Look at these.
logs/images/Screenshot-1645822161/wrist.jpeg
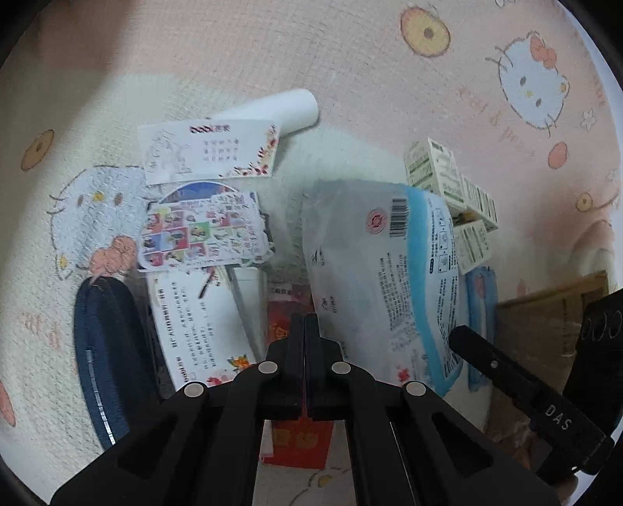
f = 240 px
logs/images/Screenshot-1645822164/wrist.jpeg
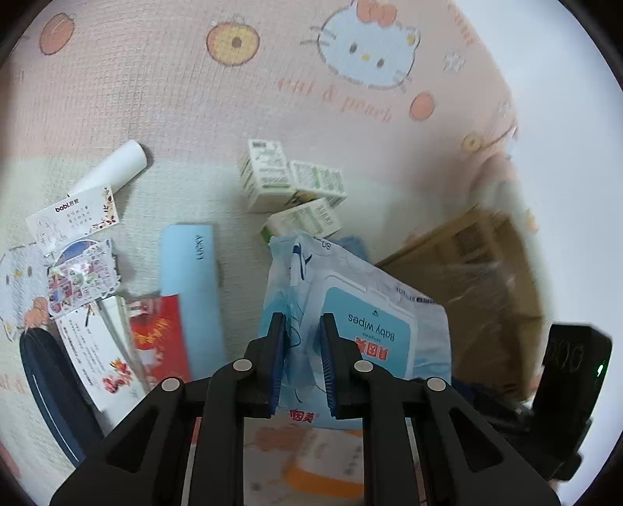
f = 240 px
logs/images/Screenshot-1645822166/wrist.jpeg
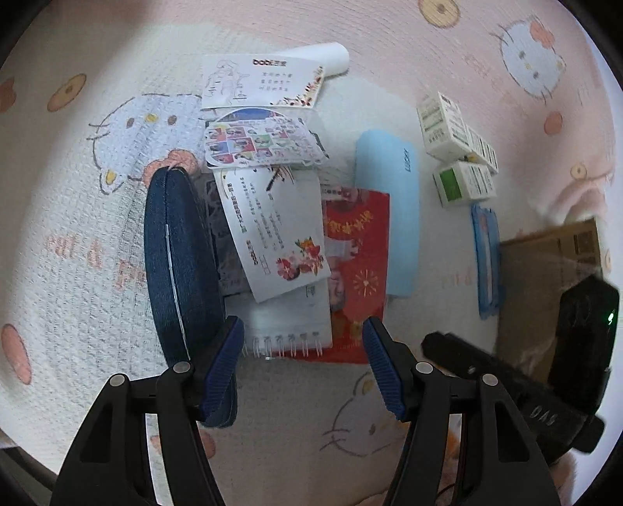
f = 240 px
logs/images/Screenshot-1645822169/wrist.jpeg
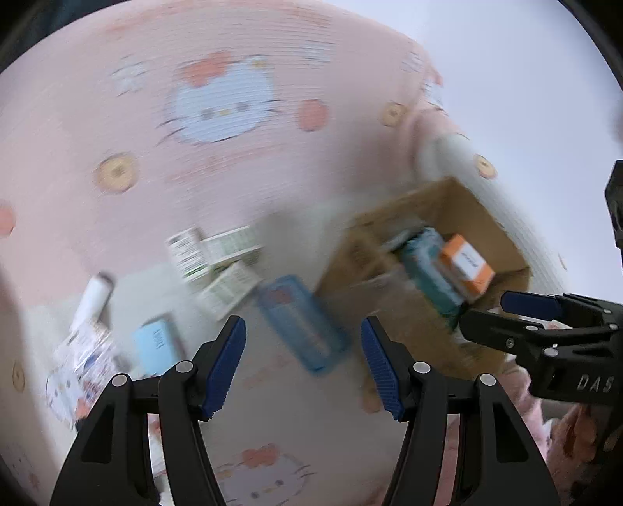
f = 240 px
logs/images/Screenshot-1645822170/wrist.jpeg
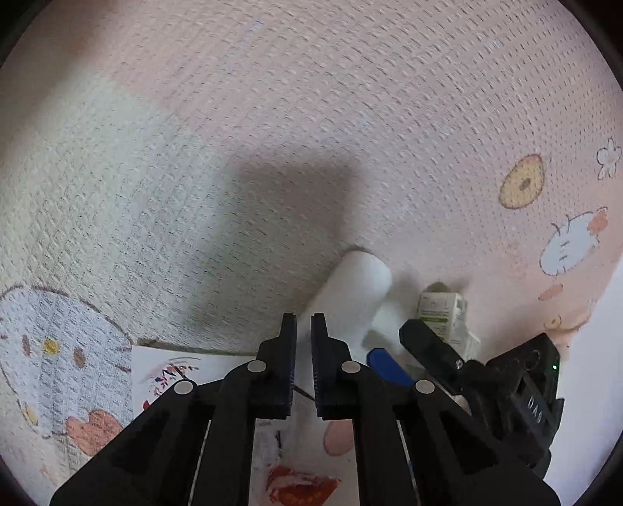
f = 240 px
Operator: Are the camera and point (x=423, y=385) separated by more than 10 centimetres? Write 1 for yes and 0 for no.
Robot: 0
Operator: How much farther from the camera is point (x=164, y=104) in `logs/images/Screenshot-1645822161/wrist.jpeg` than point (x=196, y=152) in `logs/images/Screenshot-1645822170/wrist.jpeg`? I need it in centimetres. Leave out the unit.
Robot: 5
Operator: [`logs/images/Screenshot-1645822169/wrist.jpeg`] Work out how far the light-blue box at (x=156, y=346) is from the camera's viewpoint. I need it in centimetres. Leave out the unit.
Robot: 27
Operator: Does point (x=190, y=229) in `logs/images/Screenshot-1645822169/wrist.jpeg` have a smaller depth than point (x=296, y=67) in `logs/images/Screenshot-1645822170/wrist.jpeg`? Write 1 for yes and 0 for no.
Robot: 0
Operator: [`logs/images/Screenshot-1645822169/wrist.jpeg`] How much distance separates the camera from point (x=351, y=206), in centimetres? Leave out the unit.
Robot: 53
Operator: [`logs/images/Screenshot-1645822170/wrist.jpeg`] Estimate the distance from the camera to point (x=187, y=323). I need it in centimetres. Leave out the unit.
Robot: 15
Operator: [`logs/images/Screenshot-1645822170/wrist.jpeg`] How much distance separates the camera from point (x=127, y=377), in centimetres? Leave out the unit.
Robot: 11
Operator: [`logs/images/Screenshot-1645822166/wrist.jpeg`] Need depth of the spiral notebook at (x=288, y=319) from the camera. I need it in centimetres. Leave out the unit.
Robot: 16
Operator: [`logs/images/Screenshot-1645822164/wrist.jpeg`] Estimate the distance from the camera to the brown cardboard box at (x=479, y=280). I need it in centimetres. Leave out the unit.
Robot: 21
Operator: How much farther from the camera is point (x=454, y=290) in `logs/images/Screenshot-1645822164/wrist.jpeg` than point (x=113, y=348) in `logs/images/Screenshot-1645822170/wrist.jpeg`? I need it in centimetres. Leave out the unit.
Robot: 13
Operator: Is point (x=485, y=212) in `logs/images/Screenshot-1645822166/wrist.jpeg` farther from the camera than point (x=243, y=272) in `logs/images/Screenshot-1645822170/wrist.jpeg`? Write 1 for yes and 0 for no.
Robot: 1
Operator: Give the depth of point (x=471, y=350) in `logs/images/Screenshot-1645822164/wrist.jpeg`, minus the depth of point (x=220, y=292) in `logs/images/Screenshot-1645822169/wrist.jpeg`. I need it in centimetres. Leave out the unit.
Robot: -10
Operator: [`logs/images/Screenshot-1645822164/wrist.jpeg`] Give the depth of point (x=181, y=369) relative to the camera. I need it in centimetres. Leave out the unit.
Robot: 17
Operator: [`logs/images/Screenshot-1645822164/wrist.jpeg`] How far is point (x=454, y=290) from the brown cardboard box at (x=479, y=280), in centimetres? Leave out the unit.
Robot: 3
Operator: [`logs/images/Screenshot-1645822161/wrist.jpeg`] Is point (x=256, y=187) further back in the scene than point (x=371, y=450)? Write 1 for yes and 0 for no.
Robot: 1
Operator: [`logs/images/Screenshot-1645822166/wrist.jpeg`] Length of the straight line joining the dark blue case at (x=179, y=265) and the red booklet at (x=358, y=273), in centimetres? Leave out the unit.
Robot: 12
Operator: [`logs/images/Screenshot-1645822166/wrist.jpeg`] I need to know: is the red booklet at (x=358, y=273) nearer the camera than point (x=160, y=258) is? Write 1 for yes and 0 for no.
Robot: 0
